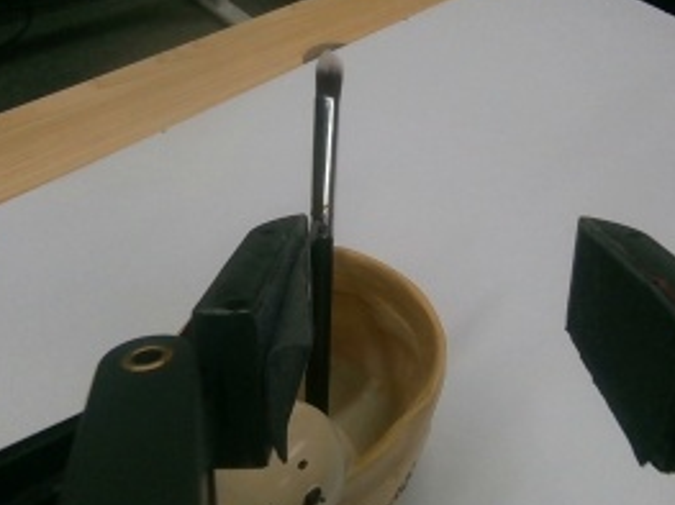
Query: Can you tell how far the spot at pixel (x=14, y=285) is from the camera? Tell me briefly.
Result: Depth: 25.5 centimeters.
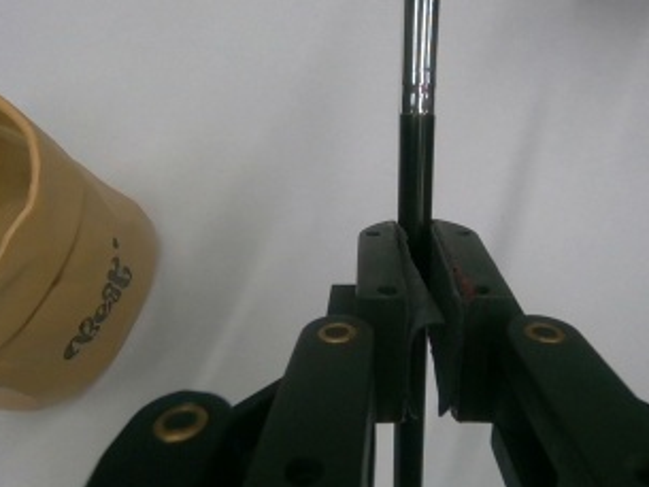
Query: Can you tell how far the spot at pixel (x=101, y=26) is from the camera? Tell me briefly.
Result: Depth: 22.6 centimeters.
